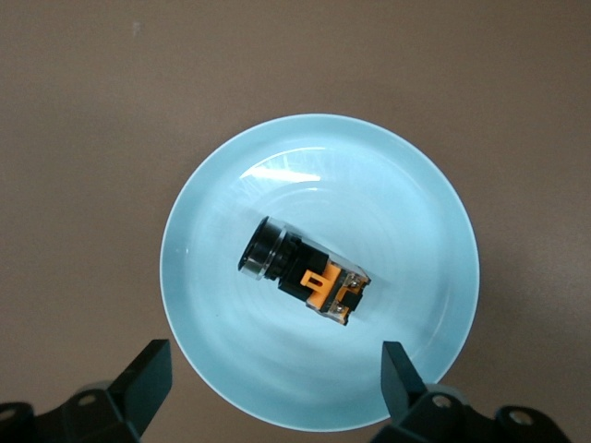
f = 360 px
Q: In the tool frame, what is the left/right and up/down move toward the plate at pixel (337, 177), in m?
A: right 0.034, up 0.086
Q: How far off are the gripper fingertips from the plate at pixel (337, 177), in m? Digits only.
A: 0.111
